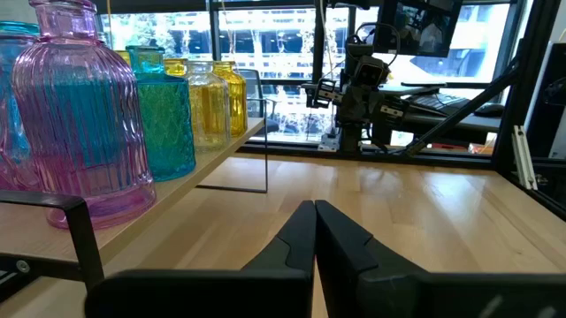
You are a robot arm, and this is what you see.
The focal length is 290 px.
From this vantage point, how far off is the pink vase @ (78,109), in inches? 7.6 in
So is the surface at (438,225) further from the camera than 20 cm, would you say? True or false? true
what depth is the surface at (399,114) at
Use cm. 58.1 cm
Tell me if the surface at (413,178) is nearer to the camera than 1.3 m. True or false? true
